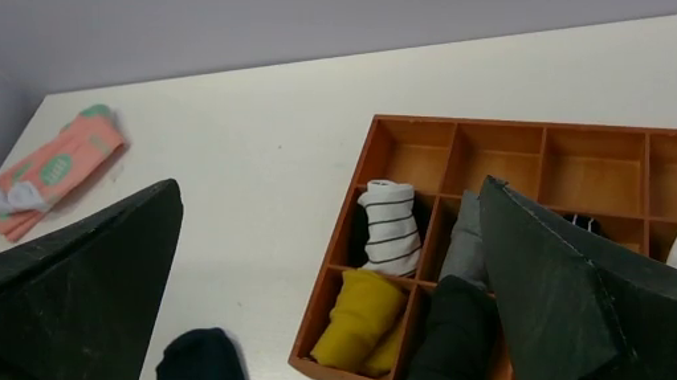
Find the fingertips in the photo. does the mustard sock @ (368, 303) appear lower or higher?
lower

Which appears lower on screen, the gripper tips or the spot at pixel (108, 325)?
the spot at pixel (108, 325)

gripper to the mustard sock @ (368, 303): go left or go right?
right

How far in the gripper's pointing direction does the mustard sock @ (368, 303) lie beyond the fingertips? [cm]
8.5 cm

